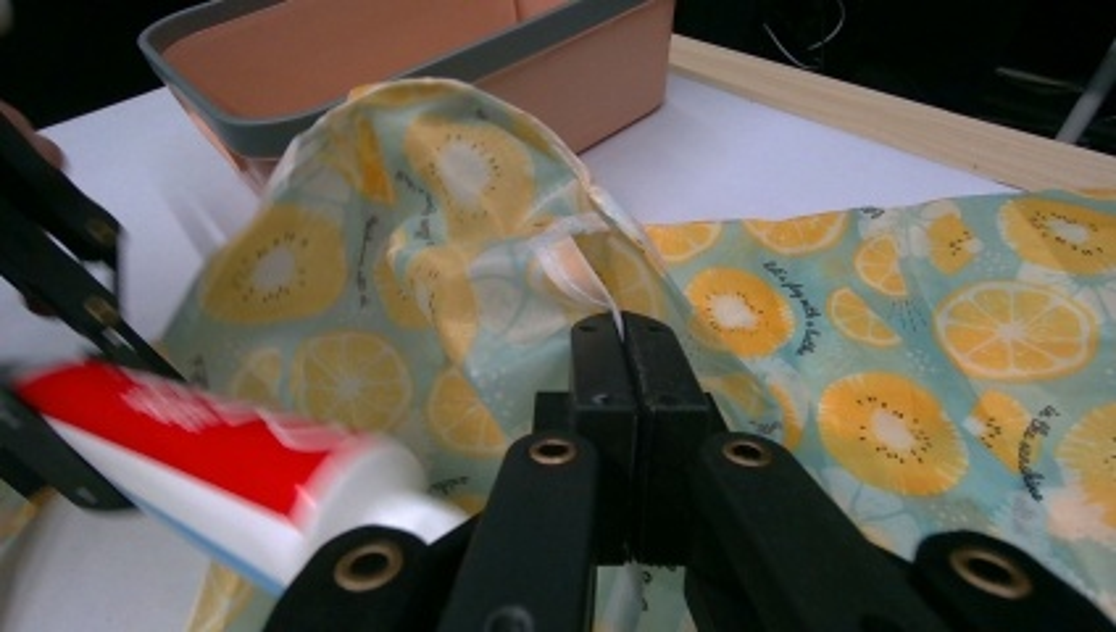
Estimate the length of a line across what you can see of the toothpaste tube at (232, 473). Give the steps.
Actual size ≈ 3.4 cm
Edges: (211, 555), (250, 407)
Size in the image = √((250 - 211)² + (555 - 407)²) = 153 px
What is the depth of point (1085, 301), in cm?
20.9
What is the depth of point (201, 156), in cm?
39.8
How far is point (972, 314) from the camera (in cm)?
21.7
